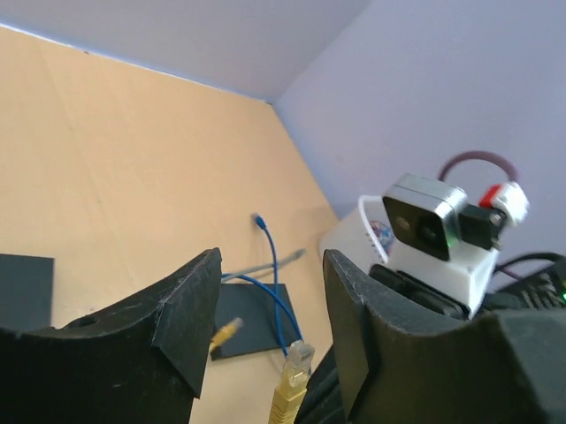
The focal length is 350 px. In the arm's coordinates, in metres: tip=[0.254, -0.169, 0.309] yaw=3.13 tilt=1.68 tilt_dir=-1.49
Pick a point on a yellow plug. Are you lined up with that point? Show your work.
Yellow plug: pixel (289, 393)
Going straight down, the gripper lands at: (55, 423)
Offset right in the picture: about 0.038 m
Offset up in the picture: about -0.040 m (measured in the arm's xy plane; from this camera angle, the point appears above the landing spot)
Picture right, in the arm's axes = (cos(yaw), sin(yaw)) = (cos(3.13), sin(3.13)) = (-1.000, 0.012)
Picture up, in the arm's axes = (-sin(yaw), cos(yaw)) = (-0.012, -1.000)
Move = offset right * picture right + offset up * picture up = 0.038 * (-1.000, 0.012) + (-0.040) * (-0.012, -1.000) = (-0.038, 0.040) m
New position = tip + move = (0.254, -0.169) + (-0.038, 0.040) = (0.216, -0.129) m
Length of the move = sqrt((-0.038)^2 + 0.040^2) = 0.055 m
Lined up (within 0.02 m)? 0.055 >= 0.02, so no
